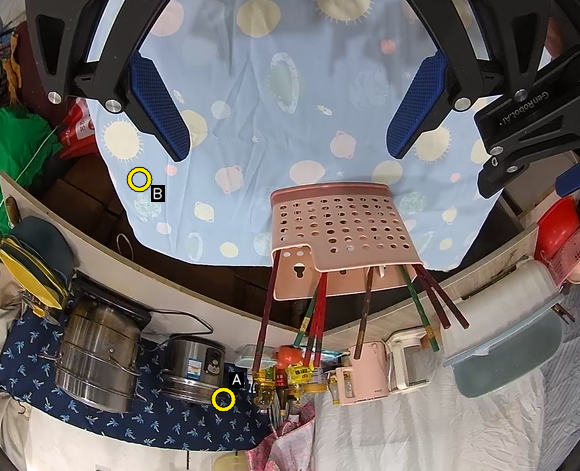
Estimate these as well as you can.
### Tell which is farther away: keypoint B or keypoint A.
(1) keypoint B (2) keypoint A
2

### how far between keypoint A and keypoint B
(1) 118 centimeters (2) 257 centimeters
1

